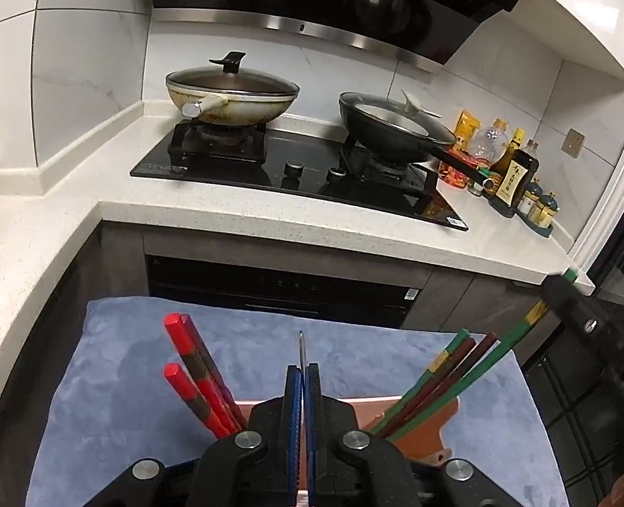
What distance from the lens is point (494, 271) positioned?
0.684m

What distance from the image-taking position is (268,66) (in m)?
0.915

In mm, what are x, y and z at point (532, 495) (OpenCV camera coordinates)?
(313, 321, 289)

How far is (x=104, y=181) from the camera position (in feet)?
1.790

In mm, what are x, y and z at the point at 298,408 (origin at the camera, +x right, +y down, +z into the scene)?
(-4, 50, 99)

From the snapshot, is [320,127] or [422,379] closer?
[422,379]

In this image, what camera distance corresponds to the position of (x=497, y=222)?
0.876 metres

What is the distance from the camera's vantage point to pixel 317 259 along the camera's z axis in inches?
25.07

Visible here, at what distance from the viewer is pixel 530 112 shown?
1026 mm

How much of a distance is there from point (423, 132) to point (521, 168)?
1.177ft

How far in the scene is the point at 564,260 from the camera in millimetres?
843

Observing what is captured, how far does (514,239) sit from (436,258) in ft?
1.198

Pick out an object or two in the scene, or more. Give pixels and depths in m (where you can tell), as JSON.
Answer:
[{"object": "thin metal utensil", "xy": [302, 351]}, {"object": "counter", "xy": [5, 262]}, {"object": "blue mat", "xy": [113, 369], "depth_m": 0.323}]

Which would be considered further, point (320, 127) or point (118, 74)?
point (320, 127)

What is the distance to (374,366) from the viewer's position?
1.395 feet

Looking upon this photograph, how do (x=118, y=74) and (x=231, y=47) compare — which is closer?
(x=118, y=74)

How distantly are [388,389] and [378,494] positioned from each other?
376mm

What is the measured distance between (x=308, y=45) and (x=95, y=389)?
1017mm
